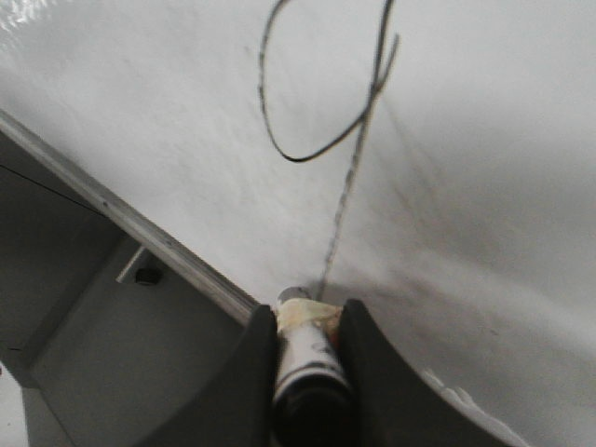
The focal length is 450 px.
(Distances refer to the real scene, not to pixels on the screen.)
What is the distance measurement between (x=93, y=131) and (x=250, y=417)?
10.01 inches

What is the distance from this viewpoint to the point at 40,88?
308 millimetres

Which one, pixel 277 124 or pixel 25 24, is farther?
pixel 25 24

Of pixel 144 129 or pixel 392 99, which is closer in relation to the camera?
pixel 392 99

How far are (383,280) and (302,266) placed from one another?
0.04m

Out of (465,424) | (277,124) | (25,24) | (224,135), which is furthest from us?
(25,24)

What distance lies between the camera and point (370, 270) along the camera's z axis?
0.19 metres

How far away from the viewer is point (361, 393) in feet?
0.28

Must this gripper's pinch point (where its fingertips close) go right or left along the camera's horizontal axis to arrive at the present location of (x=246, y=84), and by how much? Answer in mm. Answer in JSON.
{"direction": "left", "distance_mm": 24}

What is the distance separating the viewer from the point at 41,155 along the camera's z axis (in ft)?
1.13

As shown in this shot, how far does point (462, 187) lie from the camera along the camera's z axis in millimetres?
150

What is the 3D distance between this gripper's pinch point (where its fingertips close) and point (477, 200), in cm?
7.4

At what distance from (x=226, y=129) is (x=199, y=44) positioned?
0.04 meters

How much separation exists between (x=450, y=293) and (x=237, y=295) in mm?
123

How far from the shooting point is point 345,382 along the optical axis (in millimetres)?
92

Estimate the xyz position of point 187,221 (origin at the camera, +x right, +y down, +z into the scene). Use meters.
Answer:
(-0.064, 0.004, 0.254)

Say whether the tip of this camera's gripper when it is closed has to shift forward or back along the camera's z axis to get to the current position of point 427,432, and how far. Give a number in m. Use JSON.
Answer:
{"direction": "back", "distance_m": 0.054}

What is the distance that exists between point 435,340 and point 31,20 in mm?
292

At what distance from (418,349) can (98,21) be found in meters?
0.22

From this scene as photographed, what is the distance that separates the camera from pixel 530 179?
13.7 cm

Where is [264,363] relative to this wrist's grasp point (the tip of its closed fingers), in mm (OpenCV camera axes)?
(-8, -2, -25)

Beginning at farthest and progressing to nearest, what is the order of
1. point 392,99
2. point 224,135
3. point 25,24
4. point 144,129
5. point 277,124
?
point 25,24, point 144,129, point 224,135, point 277,124, point 392,99

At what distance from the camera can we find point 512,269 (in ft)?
0.50

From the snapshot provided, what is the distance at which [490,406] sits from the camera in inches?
7.05

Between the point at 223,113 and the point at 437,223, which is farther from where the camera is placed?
the point at 223,113

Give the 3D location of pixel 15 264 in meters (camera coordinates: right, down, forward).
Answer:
(-0.697, 0.122, 1.121)

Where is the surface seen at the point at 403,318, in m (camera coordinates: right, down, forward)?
(0.042, 0.043, 0.187)
